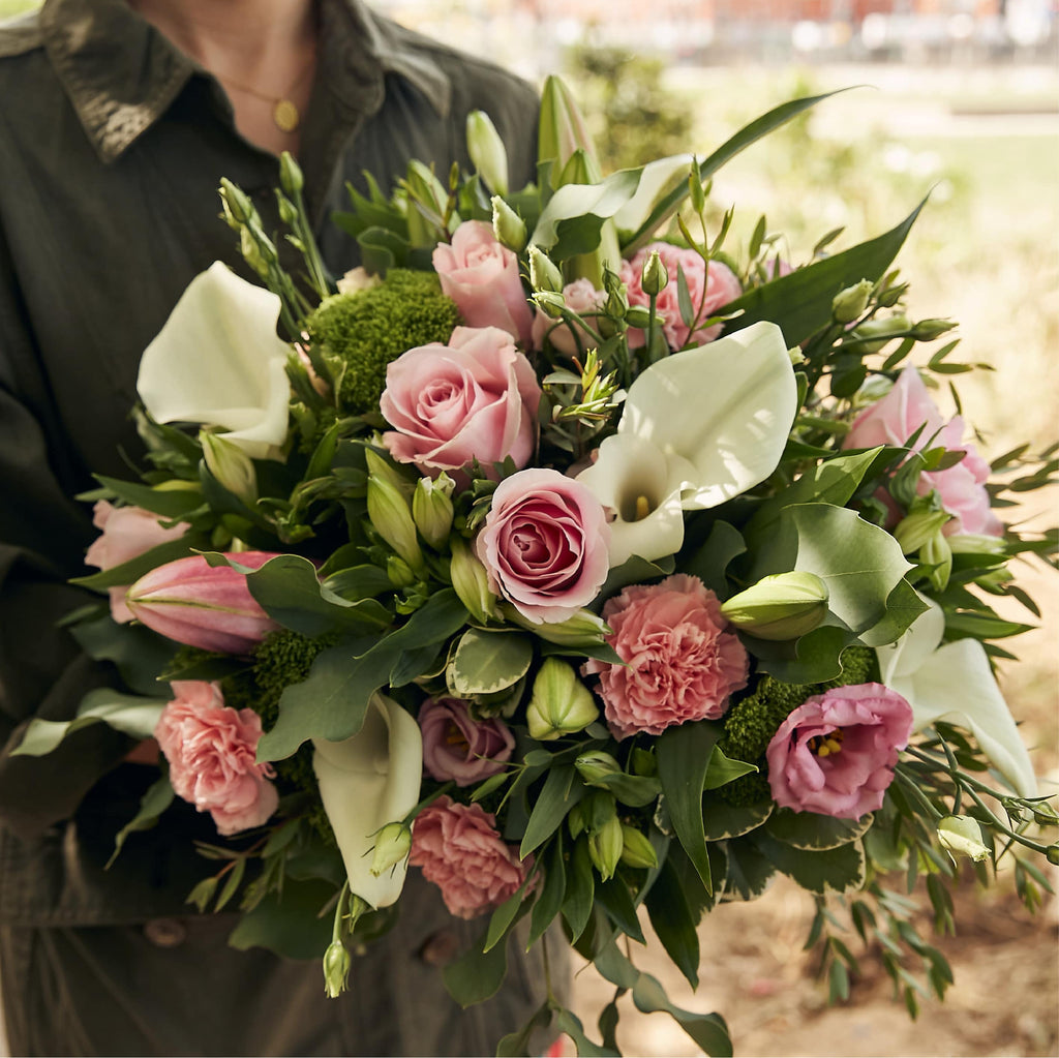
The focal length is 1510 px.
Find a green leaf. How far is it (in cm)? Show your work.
Position in the image: (818, 285)
Opposite edges: (729, 333), (926, 202)
Apparent span = sqrt((926 - 729)^2 + (333 - 202)^2) = 237 px
Actual span: about 10.0 cm
Distance from the camera = focal length * actual span / apparent span = 1510 * 10.0 / 237 = 63.7 cm
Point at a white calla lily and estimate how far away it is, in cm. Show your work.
Position in the image: (694, 436)
Opposite edges: (611, 564), (783, 339)
Apparent span = sqrt((783 - 611)^2 + (564 - 339)^2) = 283 px
Actual span: about 11.0 cm
Distance from the camera = focal length * actual span / apparent span = 1510 * 11.0 / 283 = 58.7 cm
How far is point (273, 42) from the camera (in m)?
0.868
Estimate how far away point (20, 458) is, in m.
0.754
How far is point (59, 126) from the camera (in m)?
0.797
